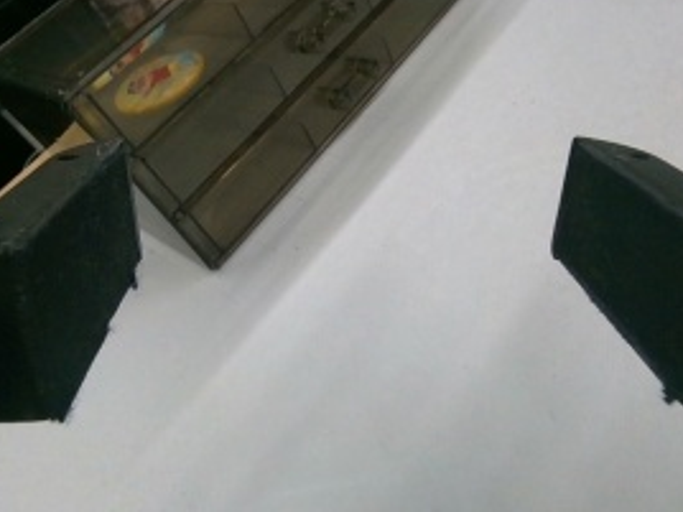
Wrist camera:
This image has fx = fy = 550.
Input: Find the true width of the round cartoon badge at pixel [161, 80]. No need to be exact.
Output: About 2 centimeters.
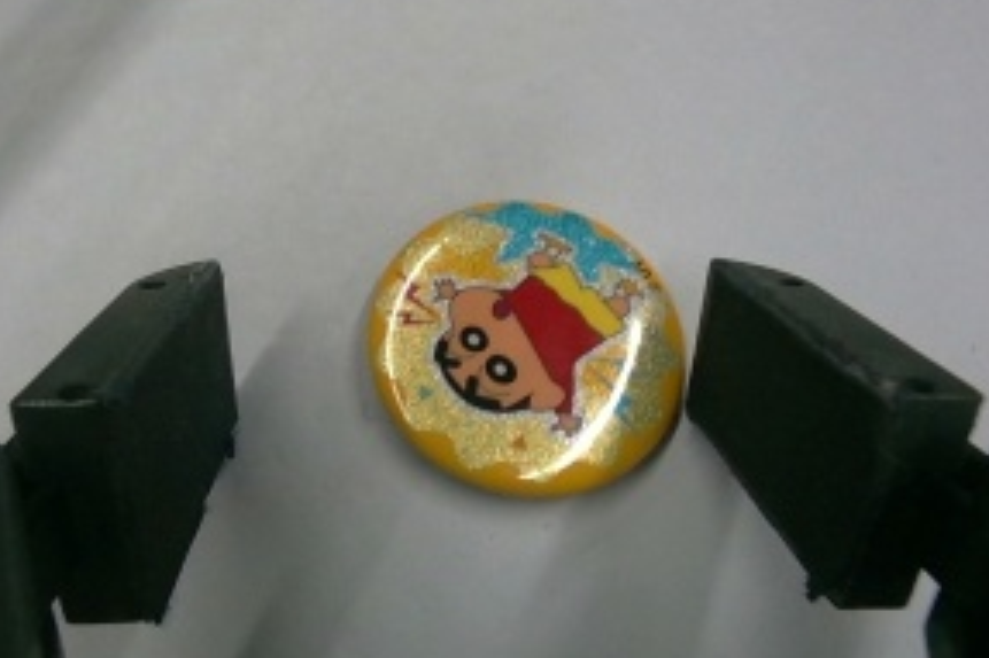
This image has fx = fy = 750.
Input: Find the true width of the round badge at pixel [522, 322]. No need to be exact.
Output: About 4 centimeters.
